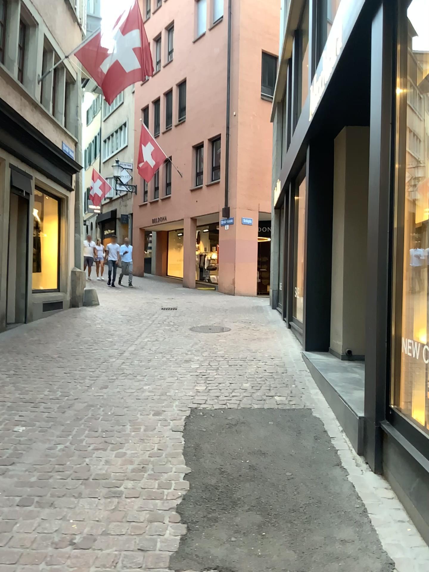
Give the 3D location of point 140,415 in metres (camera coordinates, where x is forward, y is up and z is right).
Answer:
(3.72, -1.06, -0.57)

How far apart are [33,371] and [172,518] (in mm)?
3163

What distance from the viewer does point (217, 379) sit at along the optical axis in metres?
4.75

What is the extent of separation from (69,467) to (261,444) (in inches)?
48.3

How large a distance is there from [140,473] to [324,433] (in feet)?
4.43

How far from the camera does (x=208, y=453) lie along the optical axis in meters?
3.04

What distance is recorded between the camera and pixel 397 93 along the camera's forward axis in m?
2.81

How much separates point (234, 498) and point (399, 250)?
166cm

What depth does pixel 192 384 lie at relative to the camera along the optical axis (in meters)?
4.60

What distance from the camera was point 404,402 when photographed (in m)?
2.71

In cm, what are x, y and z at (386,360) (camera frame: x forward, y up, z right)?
(278, -47, 101)

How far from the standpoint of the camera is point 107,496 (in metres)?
2.49

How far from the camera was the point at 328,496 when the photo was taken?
2.49 metres

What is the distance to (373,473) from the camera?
8.89 ft

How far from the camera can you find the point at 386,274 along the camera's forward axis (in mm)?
2803

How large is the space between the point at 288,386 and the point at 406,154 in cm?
251

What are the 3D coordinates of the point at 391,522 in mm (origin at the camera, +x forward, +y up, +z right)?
(2240, -1145, 836)
